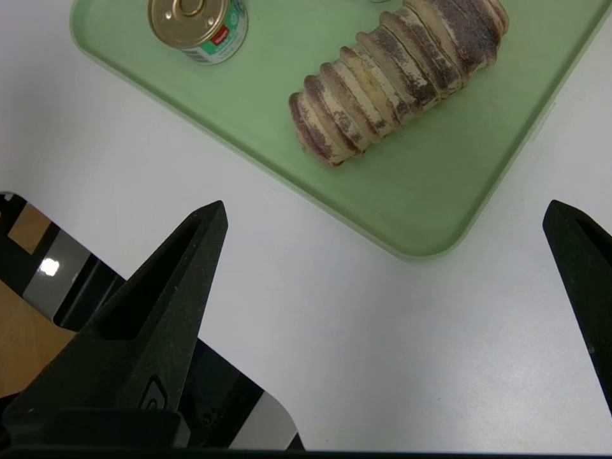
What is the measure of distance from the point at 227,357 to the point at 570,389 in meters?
0.24

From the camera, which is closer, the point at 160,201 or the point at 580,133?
the point at 580,133

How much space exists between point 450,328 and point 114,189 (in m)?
0.30

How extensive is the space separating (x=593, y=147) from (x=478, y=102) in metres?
0.08

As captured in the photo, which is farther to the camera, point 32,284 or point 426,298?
point 32,284

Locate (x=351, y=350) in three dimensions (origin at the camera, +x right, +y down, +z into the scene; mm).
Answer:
(33, 87, 296)

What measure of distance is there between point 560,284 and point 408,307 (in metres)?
0.10

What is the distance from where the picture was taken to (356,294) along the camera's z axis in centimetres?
29.7

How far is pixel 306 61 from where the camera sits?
0.32 m

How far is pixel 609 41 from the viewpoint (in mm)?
249

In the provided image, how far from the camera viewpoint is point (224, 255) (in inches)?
13.13

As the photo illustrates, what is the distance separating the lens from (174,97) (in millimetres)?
353

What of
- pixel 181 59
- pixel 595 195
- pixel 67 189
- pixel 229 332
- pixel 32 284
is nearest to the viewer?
pixel 595 195

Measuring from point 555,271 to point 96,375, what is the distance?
26.8cm

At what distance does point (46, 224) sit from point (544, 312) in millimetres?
554

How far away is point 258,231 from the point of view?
12.77 inches

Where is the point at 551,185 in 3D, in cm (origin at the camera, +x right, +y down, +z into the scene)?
(16.1, -2.9, 25.7)

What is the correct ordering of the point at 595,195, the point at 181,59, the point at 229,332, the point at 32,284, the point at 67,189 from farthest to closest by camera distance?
the point at 32,284
the point at 67,189
the point at 181,59
the point at 229,332
the point at 595,195

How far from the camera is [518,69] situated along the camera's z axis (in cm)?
26.5

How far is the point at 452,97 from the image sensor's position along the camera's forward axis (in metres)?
0.28

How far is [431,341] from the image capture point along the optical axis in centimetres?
27.8

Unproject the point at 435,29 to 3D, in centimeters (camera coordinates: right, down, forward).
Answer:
(7.8, -12.1, 24.3)

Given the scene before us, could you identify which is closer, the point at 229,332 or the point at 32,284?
the point at 229,332
